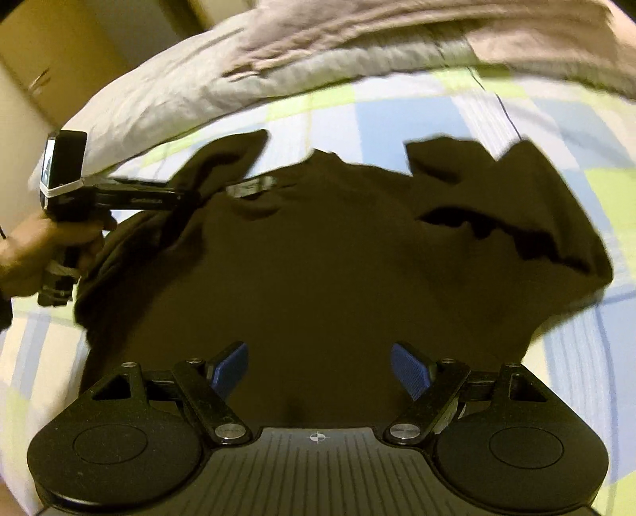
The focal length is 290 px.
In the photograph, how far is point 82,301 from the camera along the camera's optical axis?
0.338m

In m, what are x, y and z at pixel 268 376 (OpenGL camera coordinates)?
(-0.038, -0.087, -0.241)

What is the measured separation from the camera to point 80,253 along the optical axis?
0.239 m

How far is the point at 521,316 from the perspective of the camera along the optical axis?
19.5cm

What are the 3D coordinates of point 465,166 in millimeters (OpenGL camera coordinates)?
(158, 112, -262)

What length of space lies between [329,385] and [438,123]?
1.170ft

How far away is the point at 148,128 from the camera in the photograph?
1.657 feet

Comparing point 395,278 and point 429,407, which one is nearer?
point 429,407

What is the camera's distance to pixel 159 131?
1.685 feet

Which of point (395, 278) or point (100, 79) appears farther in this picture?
point (100, 79)

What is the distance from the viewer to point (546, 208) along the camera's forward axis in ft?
0.654

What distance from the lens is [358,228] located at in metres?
0.281

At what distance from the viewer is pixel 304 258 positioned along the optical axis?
28.4 cm

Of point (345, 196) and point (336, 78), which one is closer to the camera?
point (345, 196)

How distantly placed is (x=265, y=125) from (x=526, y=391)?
0.492 m

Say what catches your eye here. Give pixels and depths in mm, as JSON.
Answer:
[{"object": "dark brown shirt", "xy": [318, 246], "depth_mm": 286}]

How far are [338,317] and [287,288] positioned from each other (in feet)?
0.189

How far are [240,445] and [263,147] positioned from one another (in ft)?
1.401
